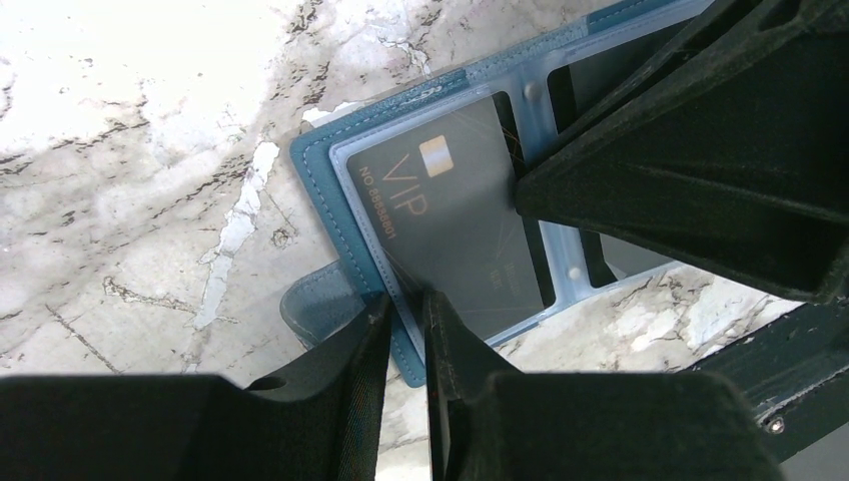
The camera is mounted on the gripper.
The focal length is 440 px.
### How much more must the gripper move forward for its fingers to be level with the black credit card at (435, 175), in mm? Roughly is fine. Say it as you would aloud.
Twenty-two millimetres.

### Give the lateral move that would center the gripper on the black credit card. Answer in mm. Roughly is fine. Say it as you would aloud.
Nine millimetres to the right.

